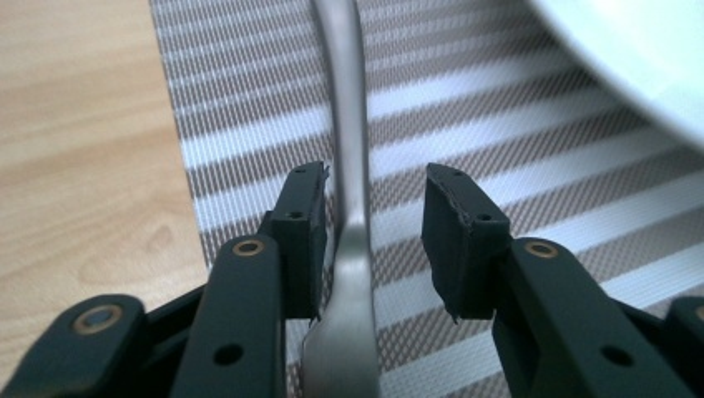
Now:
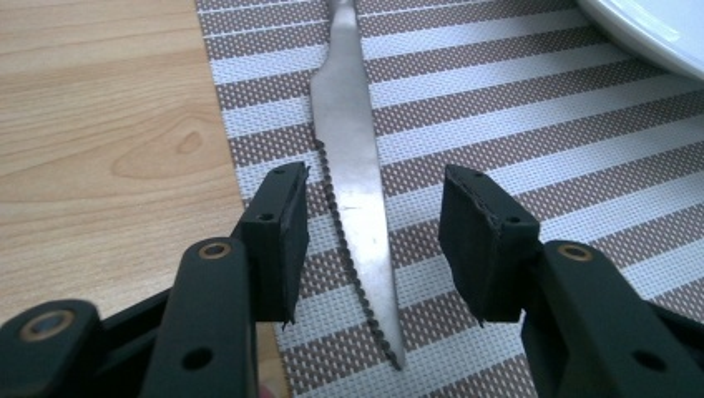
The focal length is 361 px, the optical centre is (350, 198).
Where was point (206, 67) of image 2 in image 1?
[176, 146]
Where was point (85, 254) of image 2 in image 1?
hidden
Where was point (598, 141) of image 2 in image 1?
[607, 205]
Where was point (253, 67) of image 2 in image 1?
[226, 143]
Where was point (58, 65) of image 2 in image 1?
[22, 157]
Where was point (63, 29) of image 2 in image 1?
[27, 113]
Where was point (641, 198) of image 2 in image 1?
[655, 272]
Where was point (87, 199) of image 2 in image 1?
[54, 313]
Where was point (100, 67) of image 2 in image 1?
[65, 155]
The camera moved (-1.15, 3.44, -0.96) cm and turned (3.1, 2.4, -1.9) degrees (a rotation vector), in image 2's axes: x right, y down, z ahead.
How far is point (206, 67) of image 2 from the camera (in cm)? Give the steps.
Same point in image 1: (176, 146)
Lens distortion: small
Corrected for the turn = (176, 146) rotated by (-3.1, -2.4, 1.9) degrees = (160, 159)
Disparity in y = 159 - 67 = 92 px
Pixels from centre = 159 - 198 = -39 px
Depth = (focal length · move down - pixels from centre · move ahead) / disparity = (361 · 3.44 - (-39) · (-0.96)) / 92 = (1241.84 - 37.44) / 92 = 1204.4 / 92 = 13.1 cm
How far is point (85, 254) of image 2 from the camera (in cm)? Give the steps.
Same point in image 1: hidden, so can't triangulate
Estimated depth ≈ 9.9 cm
